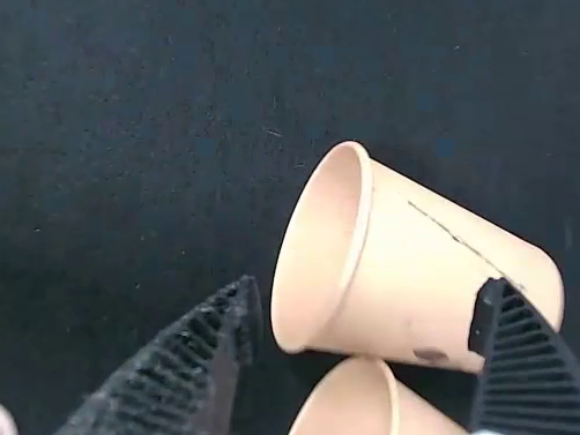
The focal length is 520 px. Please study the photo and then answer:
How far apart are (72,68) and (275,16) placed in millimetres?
89

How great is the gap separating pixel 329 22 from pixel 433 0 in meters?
0.05

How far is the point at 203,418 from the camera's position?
0.306 feet

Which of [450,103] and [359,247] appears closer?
[359,247]

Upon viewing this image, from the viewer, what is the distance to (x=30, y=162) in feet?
0.70

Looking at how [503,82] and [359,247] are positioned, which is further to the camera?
[503,82]

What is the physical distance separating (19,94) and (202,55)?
0.07 m

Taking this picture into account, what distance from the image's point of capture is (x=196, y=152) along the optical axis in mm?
221

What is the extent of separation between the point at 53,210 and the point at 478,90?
0.19 meters

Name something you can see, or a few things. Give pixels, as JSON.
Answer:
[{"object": "paper cup", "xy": [422, 278]}]

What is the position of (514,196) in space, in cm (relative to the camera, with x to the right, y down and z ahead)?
(10.4, -1.0, 23.6)

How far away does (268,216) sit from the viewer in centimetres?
22.0

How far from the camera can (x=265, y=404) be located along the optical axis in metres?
0.20

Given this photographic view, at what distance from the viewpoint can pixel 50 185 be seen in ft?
0.70

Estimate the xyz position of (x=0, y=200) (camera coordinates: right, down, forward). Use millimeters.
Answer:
(-112, -7, 209)

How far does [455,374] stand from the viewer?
220 mm

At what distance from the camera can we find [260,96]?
0.23 meters
